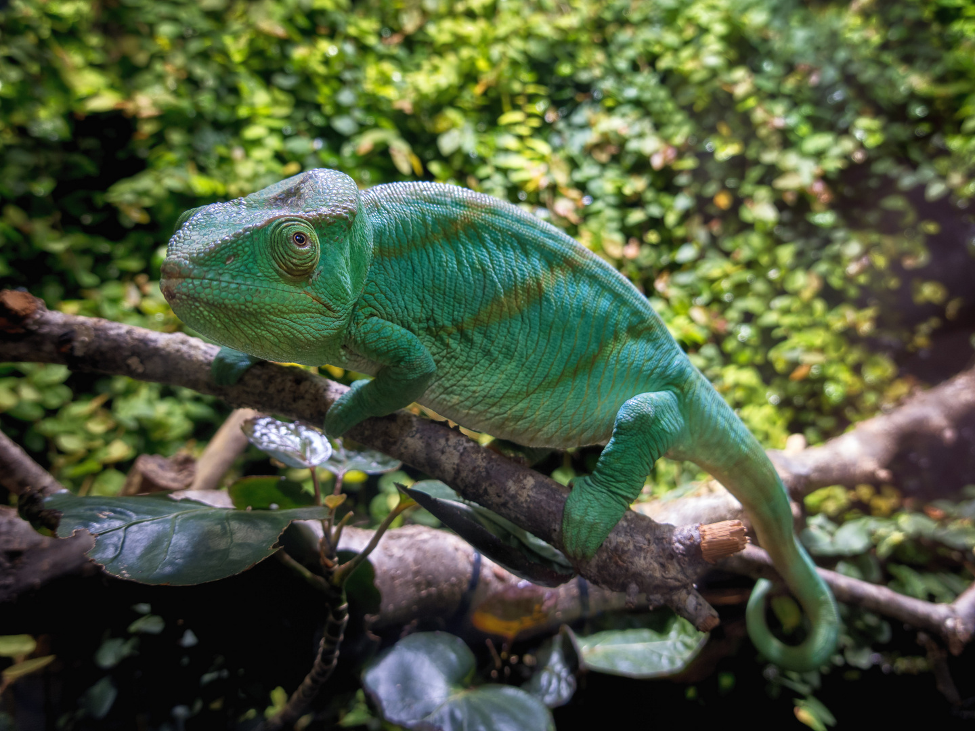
Prompt: Distance of the spot at pixel [52, 561] from the lens? In cm, please. Round it. Say it as you would aloud.
Response: thirty-two centimetres

Prompt: Range to the blurred leaf seen at [174, 535]? In cm, please. Round it. Say it as you would aloud.
Response: twenty-four centimetres

Prompt: depth of the spot at pixel [212, 606]
In cm, please. Round it. Say it as you would aloud.
Response: thirty-three centimetres

Prompt: Say how far the blurred leaf seen at [174, 535] is from the spot at pixel [212, 606]. In cm, please. Round it. Say it as you would aloud.
Response: eleven centimetres

